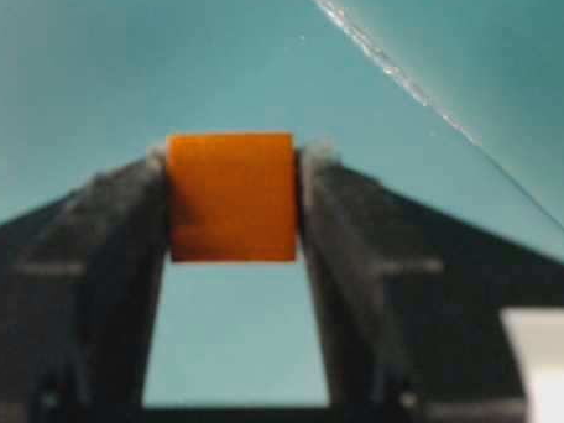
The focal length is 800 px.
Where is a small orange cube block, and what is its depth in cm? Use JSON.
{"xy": [233, 181], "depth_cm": 13.9}
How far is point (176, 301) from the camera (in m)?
0.30
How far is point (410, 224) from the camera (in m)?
0.10
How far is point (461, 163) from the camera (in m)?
0.30
